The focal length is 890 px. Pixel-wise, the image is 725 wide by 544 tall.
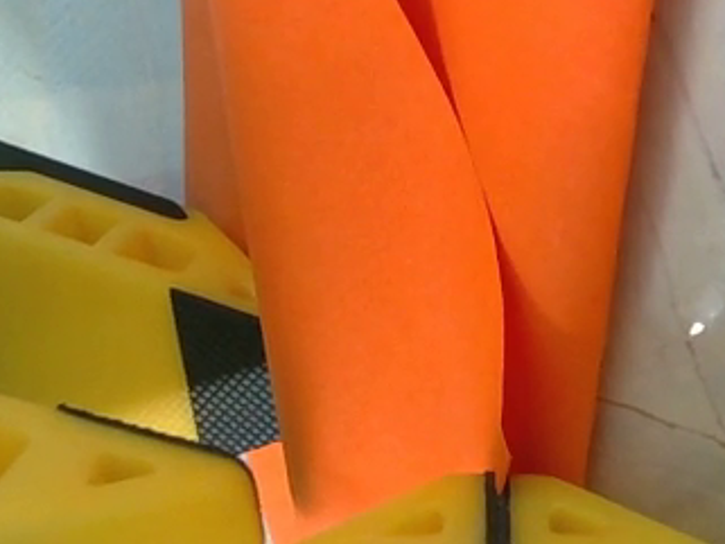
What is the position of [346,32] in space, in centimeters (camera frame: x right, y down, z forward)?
(-0.1, -2.4, 8.7)

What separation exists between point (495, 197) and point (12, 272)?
0.252 feet

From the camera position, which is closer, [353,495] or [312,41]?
[312,41]

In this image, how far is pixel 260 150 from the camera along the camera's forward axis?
99 mm

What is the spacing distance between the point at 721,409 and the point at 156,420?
0.086 metres

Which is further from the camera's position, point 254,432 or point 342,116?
point 254,432

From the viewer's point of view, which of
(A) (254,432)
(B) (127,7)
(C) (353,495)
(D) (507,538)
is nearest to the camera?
(D) (507,538)

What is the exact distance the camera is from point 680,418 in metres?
0.081

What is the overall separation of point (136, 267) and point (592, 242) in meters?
0.073

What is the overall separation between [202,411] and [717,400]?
0.079m

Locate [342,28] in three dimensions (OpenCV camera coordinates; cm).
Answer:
(-0.2, -2.4, 8.7)

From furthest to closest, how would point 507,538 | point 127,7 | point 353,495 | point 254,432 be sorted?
point 127,7
point 254,432
point 353,495
point 507,538

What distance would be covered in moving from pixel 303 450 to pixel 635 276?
2.01 inches

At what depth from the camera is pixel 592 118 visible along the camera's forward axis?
75 millimetres

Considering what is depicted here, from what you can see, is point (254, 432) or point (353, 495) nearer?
point (353, 495)

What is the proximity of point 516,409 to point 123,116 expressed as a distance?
11.0cm

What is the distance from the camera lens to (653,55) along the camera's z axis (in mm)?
73

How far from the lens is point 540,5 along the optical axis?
76mm

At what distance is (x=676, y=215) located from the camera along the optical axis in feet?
0.248

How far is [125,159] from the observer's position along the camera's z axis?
0.587 ft

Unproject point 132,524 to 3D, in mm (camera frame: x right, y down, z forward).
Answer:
(-22, 24, 93)

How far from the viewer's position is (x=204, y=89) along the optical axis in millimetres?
140

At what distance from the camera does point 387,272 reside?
0.095 m
